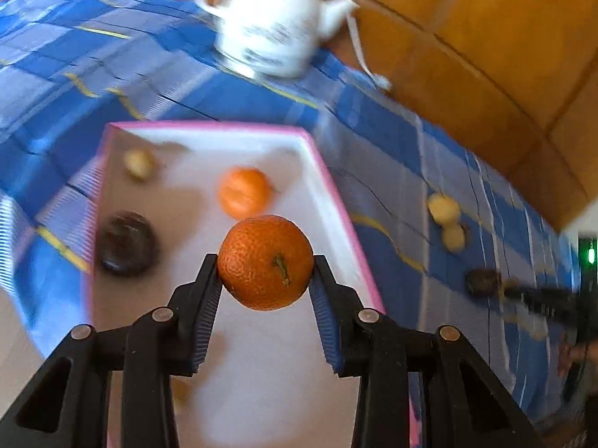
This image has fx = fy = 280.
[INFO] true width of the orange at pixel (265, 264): 1.5 inches.
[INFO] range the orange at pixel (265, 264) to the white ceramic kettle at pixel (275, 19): 13.1 inches.
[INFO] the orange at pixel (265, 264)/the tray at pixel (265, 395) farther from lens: The tray.
